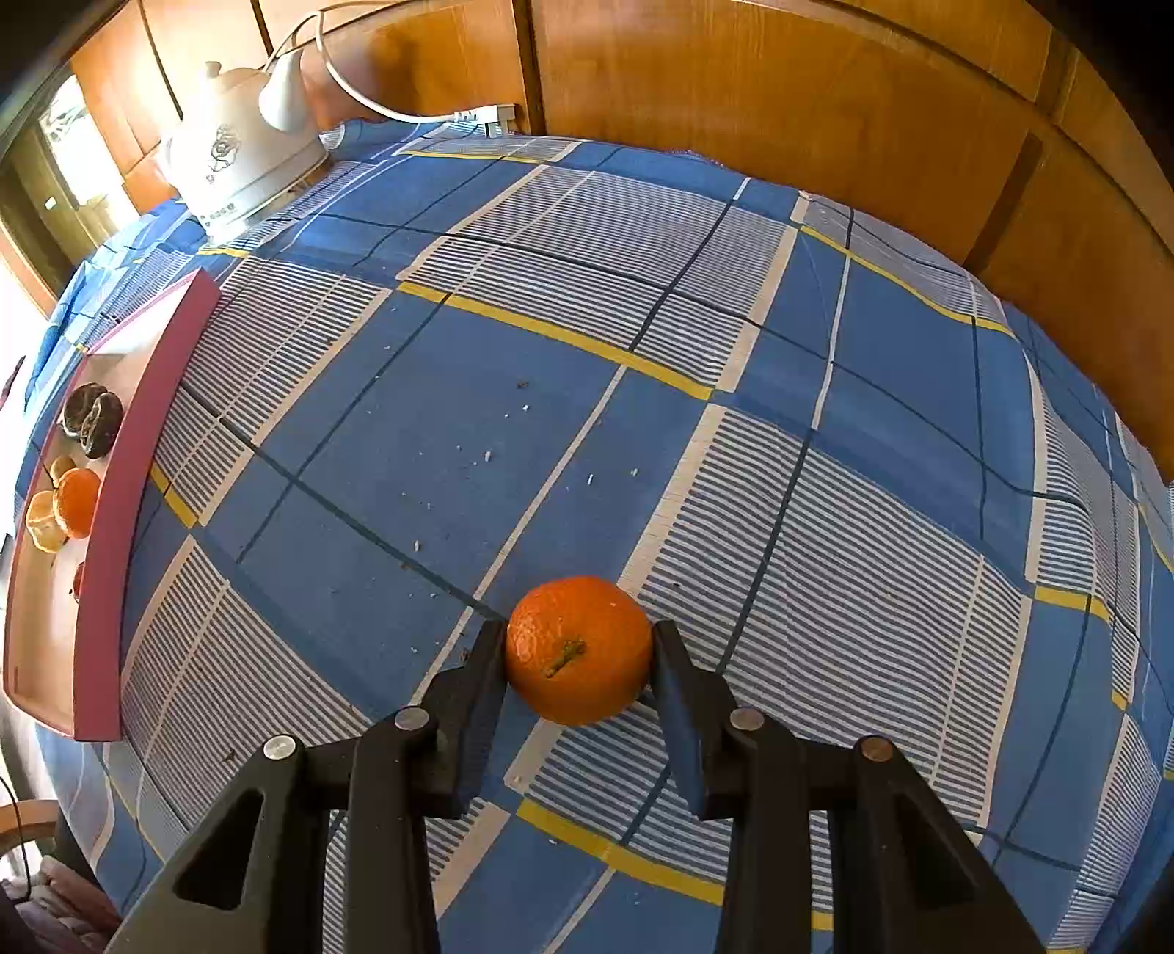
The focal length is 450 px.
Relative to the camera, the tangerine at (577, 637) sits at a depth of 102 millimetres.
The physical width of the tangerine at (577, 637) comes out to 36 millimetres.
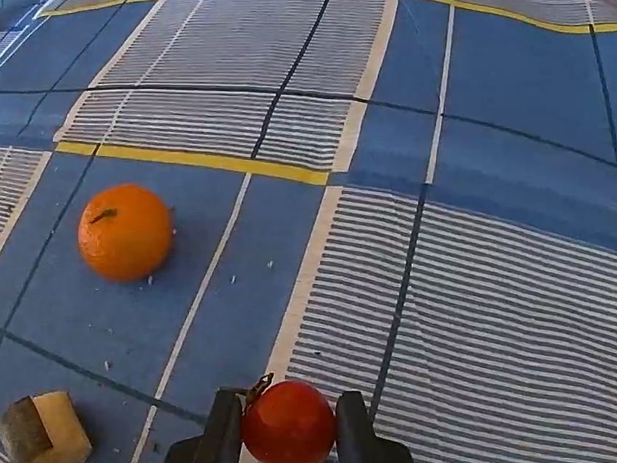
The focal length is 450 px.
Relative to the camera, the small red fruit at (290, 428) sits at a depth of 111 millimetres.
The physical width of the small red fruit at (290, 428) comes out to 25 millimetres.
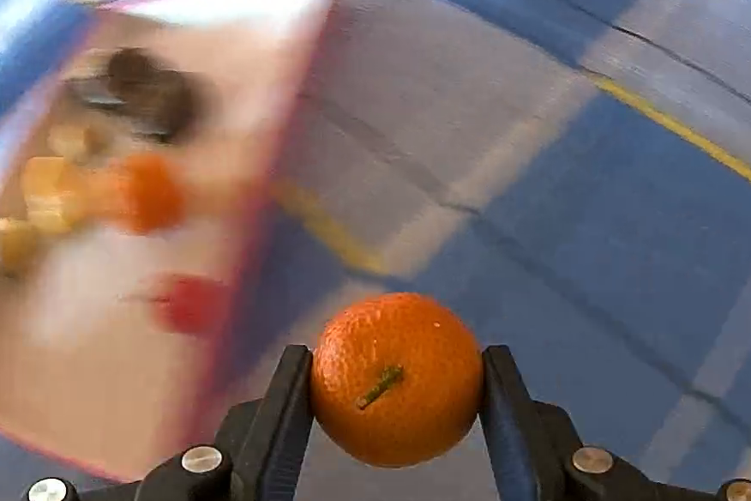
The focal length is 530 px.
Relative to the camera, the small red tomato at (184, 302) sits at a depth of 203 millimetres.
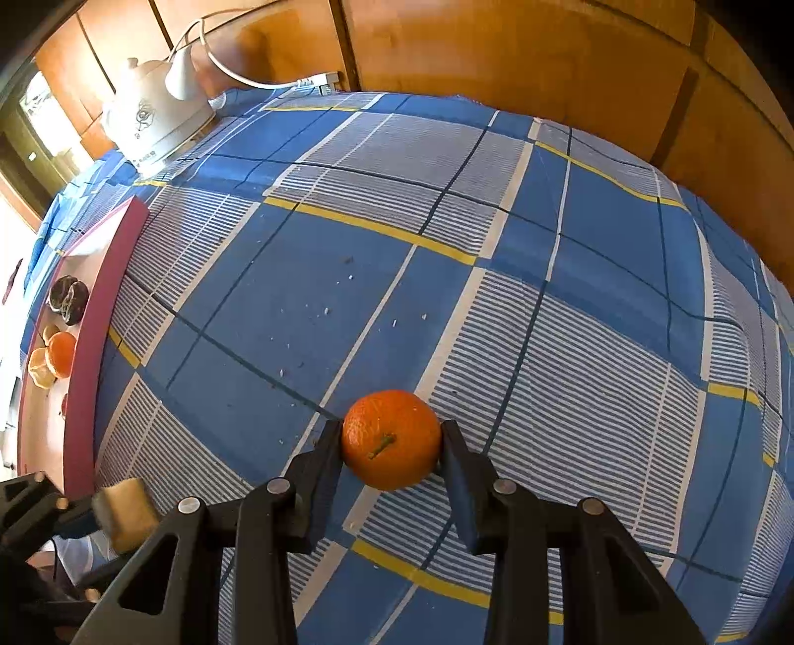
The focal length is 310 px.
Relative to the camera, the tangerine at (390, 430) sits at a depth of 102 millimetres.
